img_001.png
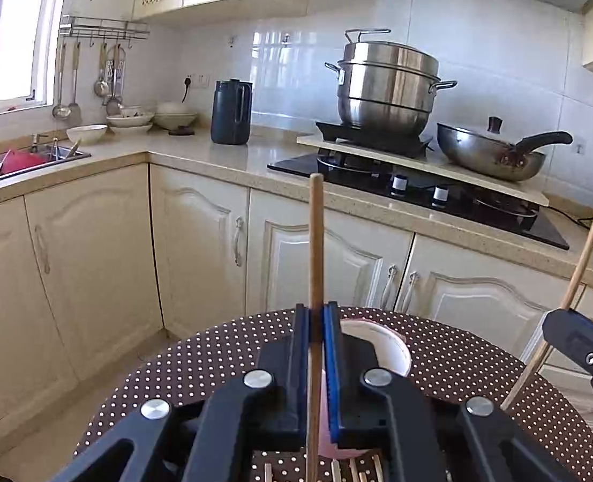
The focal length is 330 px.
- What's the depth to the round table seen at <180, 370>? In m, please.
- 0.337 m
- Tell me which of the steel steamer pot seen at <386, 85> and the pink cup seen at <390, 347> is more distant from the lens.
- the steel steamer pot
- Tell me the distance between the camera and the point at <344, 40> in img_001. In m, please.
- 1.098 m
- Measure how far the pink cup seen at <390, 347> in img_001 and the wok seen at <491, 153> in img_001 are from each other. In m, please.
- 0.608 m
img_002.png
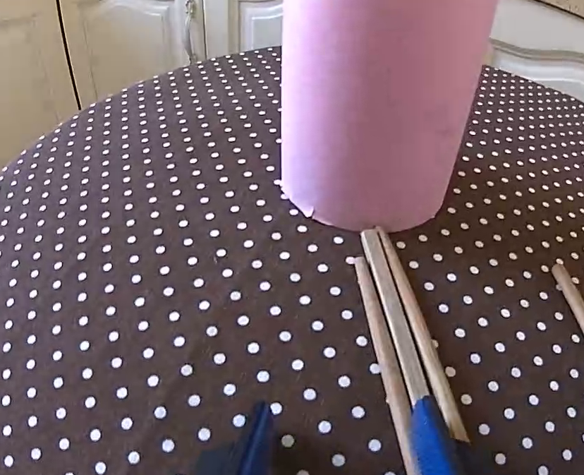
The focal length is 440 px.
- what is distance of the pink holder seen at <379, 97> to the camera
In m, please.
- 0.144 m
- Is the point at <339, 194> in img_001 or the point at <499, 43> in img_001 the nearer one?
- the point at <339, 194> in img_001
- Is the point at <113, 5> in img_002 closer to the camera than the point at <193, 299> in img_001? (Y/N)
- Y
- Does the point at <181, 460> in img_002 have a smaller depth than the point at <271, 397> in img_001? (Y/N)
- N
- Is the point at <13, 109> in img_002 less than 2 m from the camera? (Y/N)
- Y
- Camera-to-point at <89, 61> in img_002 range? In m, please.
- 0.864 m
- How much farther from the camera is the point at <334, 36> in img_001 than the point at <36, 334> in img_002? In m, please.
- 0.963 m
